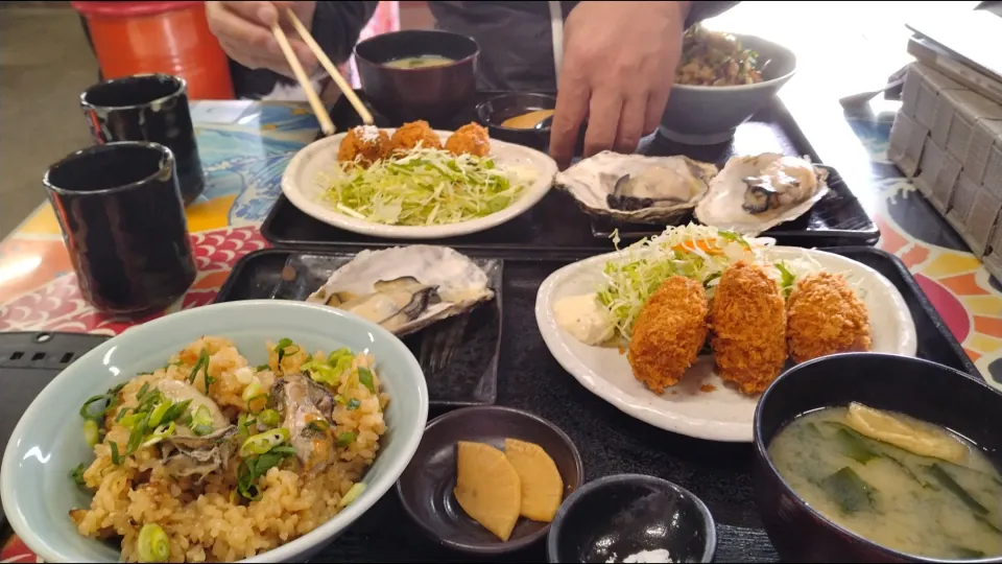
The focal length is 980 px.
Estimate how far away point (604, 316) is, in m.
0.582
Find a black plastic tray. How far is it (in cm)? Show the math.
Pixel: (595, 233)
Endpoints: (265, 220), (850, 191)
Span in the image = √((850 − 265)² + (220 − 191)²) = 586 px
Real span ≈ 42.7 cm
Depth = focal length × real span / span in the image = 980 × 42.7 / 586 = 71.4 cm
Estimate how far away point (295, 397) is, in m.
0.473
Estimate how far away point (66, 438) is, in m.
0.457
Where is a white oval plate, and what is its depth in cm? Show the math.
Pixel: (689, 397)
Endpoints: (564, 366), (914, 331)
Span in the image = √((914 − 564)² + (366 − 331)²) = 352 px
Real span ≈ 20.1 cm
Depth = focal length × real span / span in the image = 980 × 20.1 / 352 = 56.0 cm
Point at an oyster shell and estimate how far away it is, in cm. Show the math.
Pixel: (405, 286)
Endpoints: (307, 299), (486, 282)
Span in the image = √((486 − 307)² + (299 − 282)²) = 180 px
Real span ≈ 11.2 cm
Depth = focal length × real span / span in the image = 980 × 11.2 / 180 = 61.0 cm
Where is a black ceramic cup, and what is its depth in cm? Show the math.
Pixel: (124, 225)
Endpoints: (95, 145), (153, 310)
Span in the image = √((153 − 95)² + (310 − 145)²) = 175 px
Real span ≈ 10.7 cm
Depth = focal length × real span / span in the image = 980 × 10.7 / 175 = 59.9 cm
